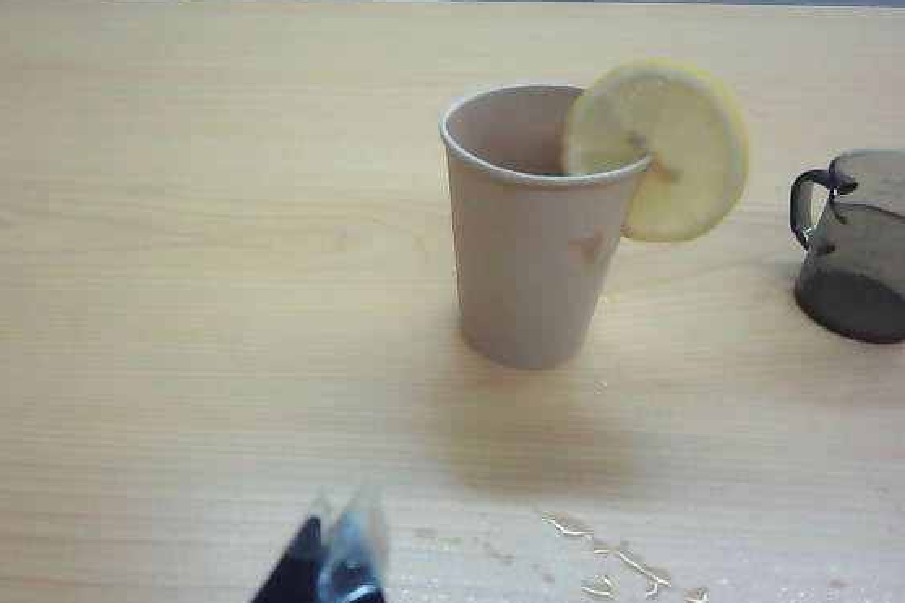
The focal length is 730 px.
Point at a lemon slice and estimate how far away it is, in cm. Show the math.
Position in the image: (664, 148)
Edges: (596, 82), (726, 215)
Size in pixels = √((726 − 596)² + (215 − 82)²) = 186 px
Physical size ≈ 6.0 cm
Depth = focal length × physical size / size in pixels = 730 × 6.0 / 186 = 23.5 cm
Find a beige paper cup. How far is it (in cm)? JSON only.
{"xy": [532, 243], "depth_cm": 24.8}
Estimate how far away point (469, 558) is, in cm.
22.6
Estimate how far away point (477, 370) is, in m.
0.29
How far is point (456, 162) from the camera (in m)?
0.25
